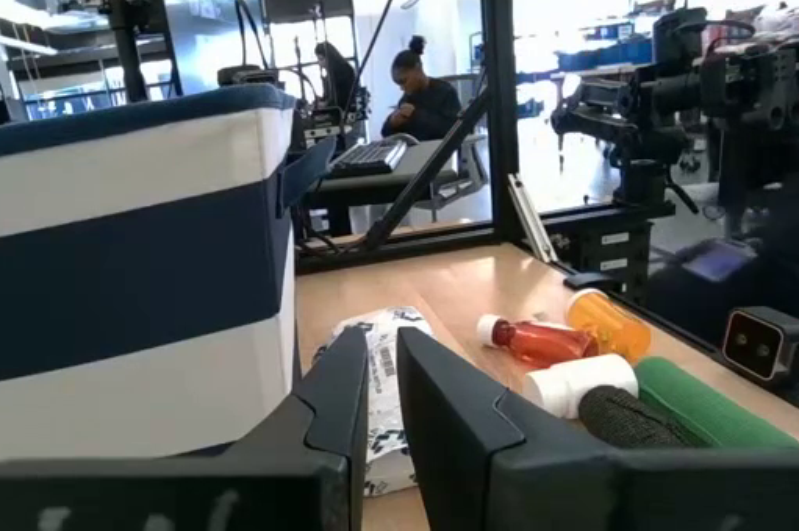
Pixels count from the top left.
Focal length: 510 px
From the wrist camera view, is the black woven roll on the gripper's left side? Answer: No.
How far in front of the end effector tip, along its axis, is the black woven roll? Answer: 6.4 in.
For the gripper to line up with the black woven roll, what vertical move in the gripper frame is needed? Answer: Down: 5.9 in.
